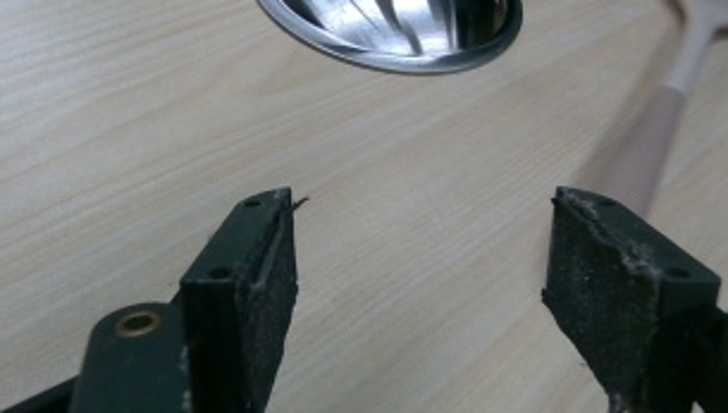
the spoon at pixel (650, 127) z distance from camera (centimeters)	25.3
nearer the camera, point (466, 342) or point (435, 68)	point (466, 342)
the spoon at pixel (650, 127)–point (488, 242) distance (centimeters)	12.3
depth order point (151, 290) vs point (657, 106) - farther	point (657, 106)
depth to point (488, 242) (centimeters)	19.7
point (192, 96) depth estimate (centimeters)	21.4
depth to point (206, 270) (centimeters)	7.3
